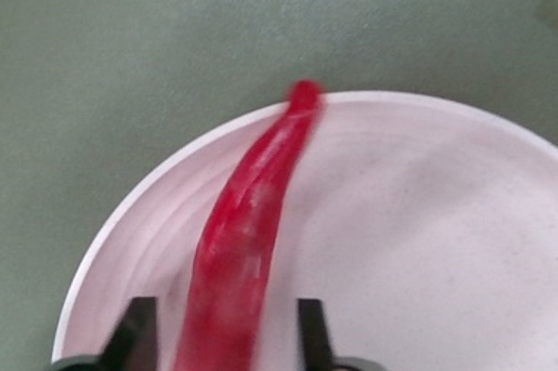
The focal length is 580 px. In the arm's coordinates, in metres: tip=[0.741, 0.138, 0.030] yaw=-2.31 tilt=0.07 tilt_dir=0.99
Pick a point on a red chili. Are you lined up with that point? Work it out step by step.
Red chili: pixel (235, 248)
Where the gripper would land: (234, 296)
Gap right in the picture ≈ 0.001 m
Gap up in the picture ≈ 0.017 m
Picture right, in the arm's axes = (cos(yaw), sin(yaw)) = (cos(-2.31), sin(-2.31)) = (-0.674, -0.739)
Picture up, in the arm's axes = (-sin(yaw), cos(yaw)) = (0.739, -0.674)
Move = gap right * picture right + gap up * picture up = 0.001 * (-0.674, -0.739) + 0.017 * (0.739, -0.674) = (0.012, -0.012) m
Target = tip + move = (0.741, 0.138) + (0.012, -0.012) = (0.753, 0.126) m
Distance to move = sqrt(0.012^2 + (-0.012)^2) = 0.017 m
Lined up (within 0.02 m)? 0.017 < 0.02, so yes
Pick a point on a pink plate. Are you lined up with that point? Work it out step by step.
Pink plate: pixel (466, 254)
Where the gripper would land: (234, 296)
Gap right in the picture ≈ 0.076 m
Gap up in the picture ≈ 0.011 m
Picture right, in the arm's axes = (cos(yaw), sin(yaw)) = (cos(-2.31), sin(-2.31)) = (-0.674, -0.739)
Picture up, in the arm's axes = (-sin(yaw), cos(yaw)) = (0.739, -0.674)
Move = gap right * picture right + gap up * picture up = 0.076 * (-0.674, -0.739) + 0.011 * (0.739, -0.674) = (-0.043, -0.064) m
Target = tip + move = (0.741, 0.138) + (-0.043, -0.064) = (0.698, 0.074) m
Distance to move = sqrt((-0.043)^2 + (-0.064)^2) = 0.077 m
Lined up (within 0.02 m)? 0.077 >= 0.02, so no
